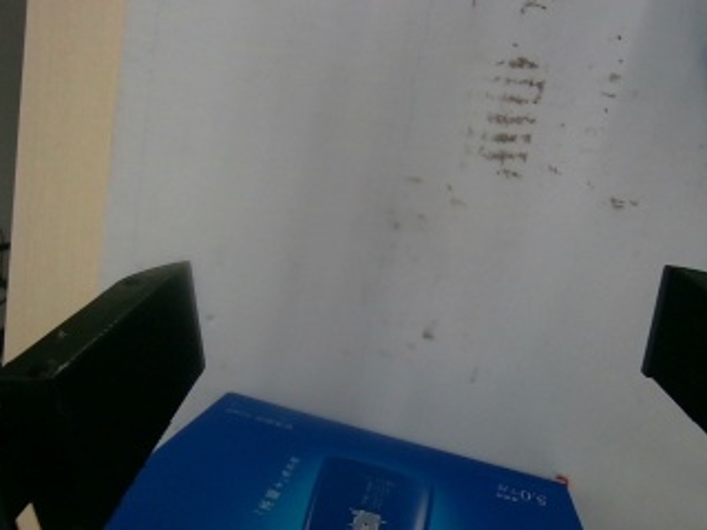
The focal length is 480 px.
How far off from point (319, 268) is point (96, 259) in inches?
7.45

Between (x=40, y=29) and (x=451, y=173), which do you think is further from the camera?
(x=40, y=29)

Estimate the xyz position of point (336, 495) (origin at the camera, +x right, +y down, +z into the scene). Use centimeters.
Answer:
(-0.9, 12.6, 26.1)

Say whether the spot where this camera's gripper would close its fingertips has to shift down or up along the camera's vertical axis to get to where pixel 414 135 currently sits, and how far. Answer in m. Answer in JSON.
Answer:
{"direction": "up", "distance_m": 0.090}

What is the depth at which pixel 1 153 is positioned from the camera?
3.910ft

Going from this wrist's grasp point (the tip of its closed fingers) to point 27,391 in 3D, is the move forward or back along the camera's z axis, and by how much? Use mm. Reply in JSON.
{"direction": "back", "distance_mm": 54}

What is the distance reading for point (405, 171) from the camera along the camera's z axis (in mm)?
308

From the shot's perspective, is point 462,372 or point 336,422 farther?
point 336,422

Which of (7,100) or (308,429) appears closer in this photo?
(308,429)

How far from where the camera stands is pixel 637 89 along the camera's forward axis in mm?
276

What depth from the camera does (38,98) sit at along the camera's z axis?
37.5cm

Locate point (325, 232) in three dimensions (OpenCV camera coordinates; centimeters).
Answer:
(-1.8, -2.2, 32.4)

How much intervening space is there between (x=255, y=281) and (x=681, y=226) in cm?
27.7

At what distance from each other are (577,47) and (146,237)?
31.2cm

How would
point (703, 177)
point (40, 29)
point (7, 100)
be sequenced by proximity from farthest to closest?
1. point (7, 100)
2. point (40, 29)
3. point (703, 177)

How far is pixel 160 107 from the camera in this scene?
0.335m

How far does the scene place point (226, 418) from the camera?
31.9 centimetres

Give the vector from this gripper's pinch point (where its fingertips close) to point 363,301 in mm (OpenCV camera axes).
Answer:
(-7, 17, 213)

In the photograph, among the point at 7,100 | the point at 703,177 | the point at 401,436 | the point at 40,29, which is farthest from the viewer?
the point at 7,100

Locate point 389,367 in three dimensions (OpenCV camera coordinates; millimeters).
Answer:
(25, 71, 329)

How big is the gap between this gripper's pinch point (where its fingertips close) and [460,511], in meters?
0.210

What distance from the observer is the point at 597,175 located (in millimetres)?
287

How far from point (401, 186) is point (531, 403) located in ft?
0.550

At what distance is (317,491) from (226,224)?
0.183 m

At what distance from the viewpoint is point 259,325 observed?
0.344 m

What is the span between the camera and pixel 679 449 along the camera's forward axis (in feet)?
0.985

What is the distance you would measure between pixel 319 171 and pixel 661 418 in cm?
27.5
